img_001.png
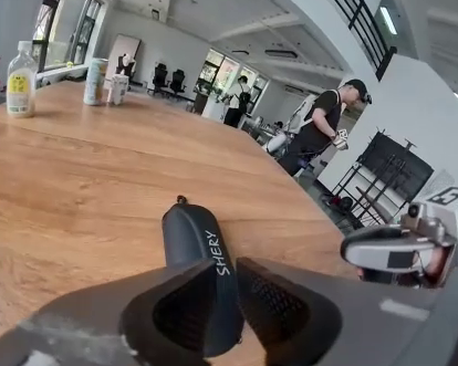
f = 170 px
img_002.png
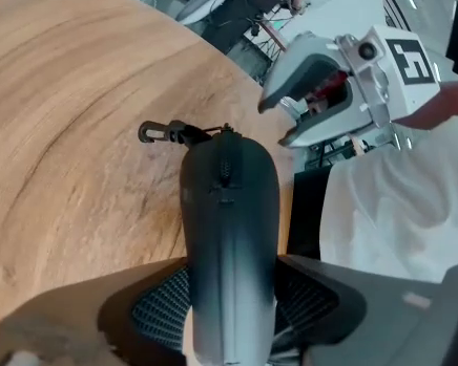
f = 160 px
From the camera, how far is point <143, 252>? 11.6 cm
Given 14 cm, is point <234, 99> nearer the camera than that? no
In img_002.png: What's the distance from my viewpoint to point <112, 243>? 10.5 cm
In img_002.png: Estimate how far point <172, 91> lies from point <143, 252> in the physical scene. 19.0 cm
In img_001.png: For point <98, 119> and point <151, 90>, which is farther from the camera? point <151, 90>
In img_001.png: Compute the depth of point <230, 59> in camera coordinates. 422.0 cm
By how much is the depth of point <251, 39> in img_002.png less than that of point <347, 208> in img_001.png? 64.7 cm
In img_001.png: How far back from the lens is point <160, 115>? 57.3 cm
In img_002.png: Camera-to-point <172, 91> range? 18.3 cm
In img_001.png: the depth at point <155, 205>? 23.5 cm
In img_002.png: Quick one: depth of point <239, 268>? 7.0 cm
